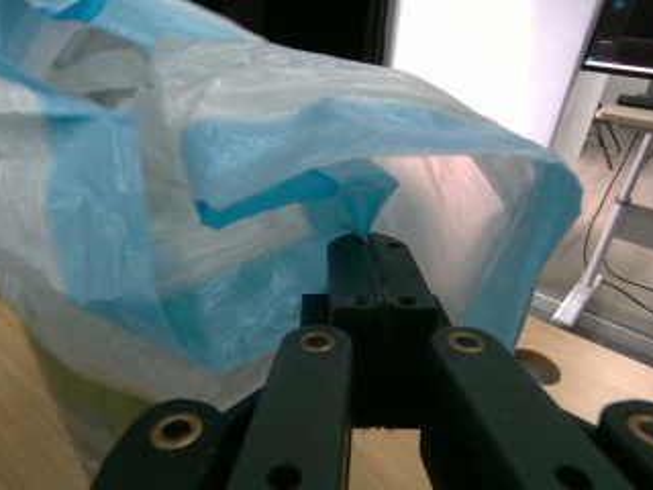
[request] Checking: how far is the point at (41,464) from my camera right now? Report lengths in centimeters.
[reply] 28.9 centimeters
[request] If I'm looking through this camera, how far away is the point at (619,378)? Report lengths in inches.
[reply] 16.4 inches
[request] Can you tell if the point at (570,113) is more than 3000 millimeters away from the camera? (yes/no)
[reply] no
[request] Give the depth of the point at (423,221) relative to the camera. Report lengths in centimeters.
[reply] 14.0 centimeters
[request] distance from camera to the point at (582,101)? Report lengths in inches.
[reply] 68.3 inches
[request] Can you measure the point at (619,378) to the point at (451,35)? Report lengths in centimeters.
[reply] 152.9 centimeters
